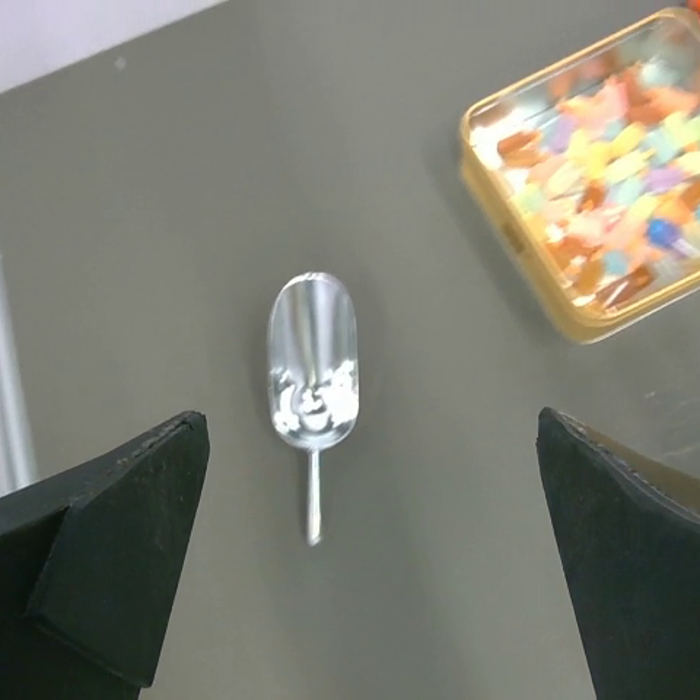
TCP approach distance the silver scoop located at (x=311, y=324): 0.177 m
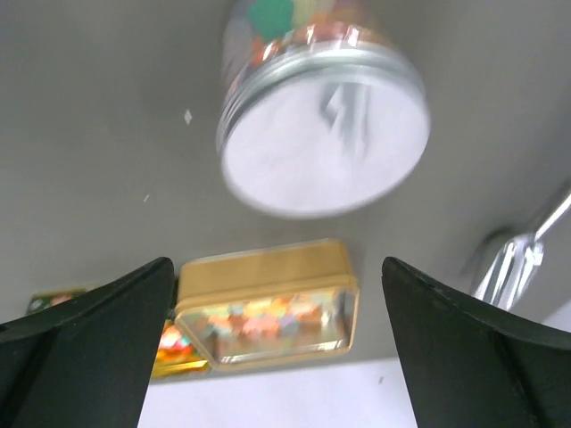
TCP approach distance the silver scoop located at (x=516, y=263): 0.128 m
